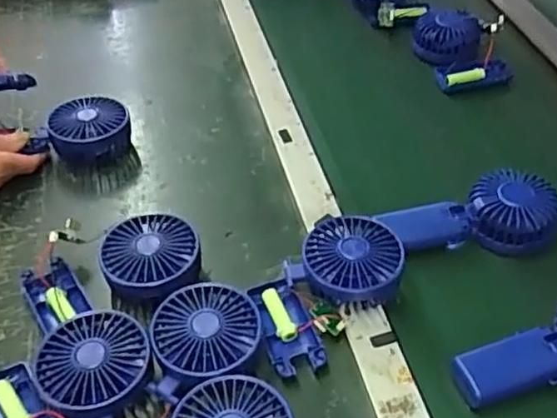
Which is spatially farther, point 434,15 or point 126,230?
point 434,15

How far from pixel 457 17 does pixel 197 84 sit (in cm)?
34.2

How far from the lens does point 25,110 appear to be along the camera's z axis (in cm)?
77.4

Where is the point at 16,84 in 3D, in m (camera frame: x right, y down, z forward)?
(-0.276, -0.130, 0.674)

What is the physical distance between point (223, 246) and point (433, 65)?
15.88 inches

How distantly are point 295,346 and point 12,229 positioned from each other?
31.3cm

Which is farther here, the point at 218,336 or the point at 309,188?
the point at 309,188

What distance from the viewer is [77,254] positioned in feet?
1.96

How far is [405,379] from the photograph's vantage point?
0.51m

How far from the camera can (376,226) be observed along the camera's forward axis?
57.5 cm

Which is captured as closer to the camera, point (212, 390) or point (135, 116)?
point (212, 390)

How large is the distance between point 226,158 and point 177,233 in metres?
0.15

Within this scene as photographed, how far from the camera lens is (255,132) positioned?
0.73m

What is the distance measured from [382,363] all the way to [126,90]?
1.540 feet

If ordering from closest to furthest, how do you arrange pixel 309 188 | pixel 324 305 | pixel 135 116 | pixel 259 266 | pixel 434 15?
pixel 324 305 < pixel 259 266 < pixel 309 188 < pixel 135 116 < pixel 434 15

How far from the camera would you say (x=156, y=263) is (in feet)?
1.84

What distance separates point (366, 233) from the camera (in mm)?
573

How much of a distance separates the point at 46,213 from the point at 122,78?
23.9 cm

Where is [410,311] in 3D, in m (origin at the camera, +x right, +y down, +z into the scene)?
(0.122, 0.096, 0.593)

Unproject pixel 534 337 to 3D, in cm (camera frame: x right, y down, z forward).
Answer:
(20.8, 10.5, 52.1)

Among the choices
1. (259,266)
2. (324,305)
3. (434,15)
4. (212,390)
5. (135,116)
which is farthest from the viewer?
(434,15)

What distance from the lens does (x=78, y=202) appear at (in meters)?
0.67

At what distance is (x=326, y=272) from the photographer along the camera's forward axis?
0.56 meters
